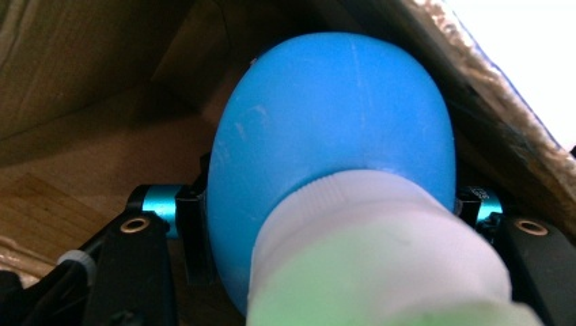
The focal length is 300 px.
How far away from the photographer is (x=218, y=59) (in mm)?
203

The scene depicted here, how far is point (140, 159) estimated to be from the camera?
126 mm

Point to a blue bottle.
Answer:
[333,143]

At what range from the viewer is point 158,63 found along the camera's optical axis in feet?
0.646

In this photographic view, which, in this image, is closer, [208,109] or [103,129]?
[103,129]

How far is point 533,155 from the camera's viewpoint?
6.3cm

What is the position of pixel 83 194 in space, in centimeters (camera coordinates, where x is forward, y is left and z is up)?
(9.1, 6.4, -1.0)

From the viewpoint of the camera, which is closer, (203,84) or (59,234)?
(59,234)

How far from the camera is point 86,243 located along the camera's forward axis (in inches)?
2.77

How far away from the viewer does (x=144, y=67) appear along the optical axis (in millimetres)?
174

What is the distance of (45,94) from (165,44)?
110 millimetres

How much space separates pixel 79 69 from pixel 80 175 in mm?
37

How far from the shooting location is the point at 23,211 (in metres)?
0.075

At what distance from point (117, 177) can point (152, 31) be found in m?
0.084

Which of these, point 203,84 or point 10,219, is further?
point 203,84

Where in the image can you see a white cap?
(376, 250)

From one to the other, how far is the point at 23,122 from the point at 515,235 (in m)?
0.140

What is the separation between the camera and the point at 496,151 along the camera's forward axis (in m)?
0.079

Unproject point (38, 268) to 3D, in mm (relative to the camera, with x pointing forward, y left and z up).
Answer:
(61, 52, -22)
